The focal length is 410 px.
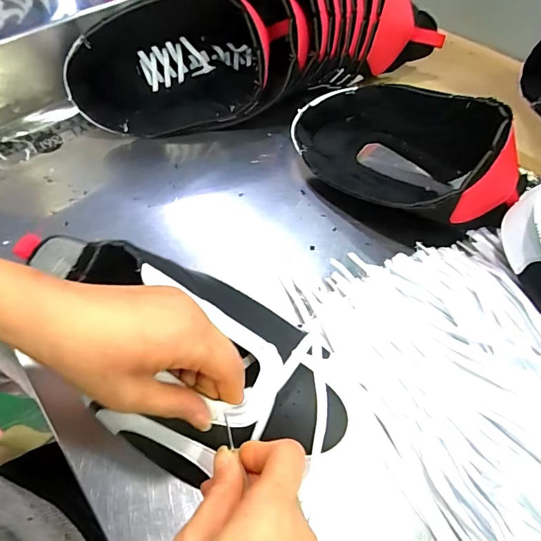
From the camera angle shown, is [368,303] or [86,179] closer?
[368,303]

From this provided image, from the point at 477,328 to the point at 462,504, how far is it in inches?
4.74

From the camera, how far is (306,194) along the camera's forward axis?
457mm

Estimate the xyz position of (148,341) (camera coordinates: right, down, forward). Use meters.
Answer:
(-0.064, 0.037, 0.214)

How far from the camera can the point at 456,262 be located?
0.349m

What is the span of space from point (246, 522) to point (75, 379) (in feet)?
0.356

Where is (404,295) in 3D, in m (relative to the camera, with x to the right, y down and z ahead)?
(0.111, 0.021, 0.342)

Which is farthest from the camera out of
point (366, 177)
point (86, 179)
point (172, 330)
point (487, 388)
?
point (86, 179)

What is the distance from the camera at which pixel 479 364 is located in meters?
0.295

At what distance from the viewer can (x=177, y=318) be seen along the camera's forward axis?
0.224m

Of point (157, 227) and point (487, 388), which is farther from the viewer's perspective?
point (157, 227)

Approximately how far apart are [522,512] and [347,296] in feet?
0.602

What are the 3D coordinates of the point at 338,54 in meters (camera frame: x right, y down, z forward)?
(0.085, -0.268, 0.513)

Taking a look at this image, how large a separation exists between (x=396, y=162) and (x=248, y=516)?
412 mm

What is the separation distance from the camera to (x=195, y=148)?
0.618m

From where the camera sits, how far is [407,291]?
13.51 inches

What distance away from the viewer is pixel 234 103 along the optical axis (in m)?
0.526

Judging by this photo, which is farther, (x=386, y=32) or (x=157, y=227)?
(x=386, y=32)

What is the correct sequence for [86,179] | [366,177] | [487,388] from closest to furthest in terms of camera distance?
[487,388]
[366,177]
[86,179]

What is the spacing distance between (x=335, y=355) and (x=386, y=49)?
0.407 metres

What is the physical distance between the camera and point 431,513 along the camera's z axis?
0.264 meters

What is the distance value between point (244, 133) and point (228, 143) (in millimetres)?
24

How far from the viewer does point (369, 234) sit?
41.6 cm
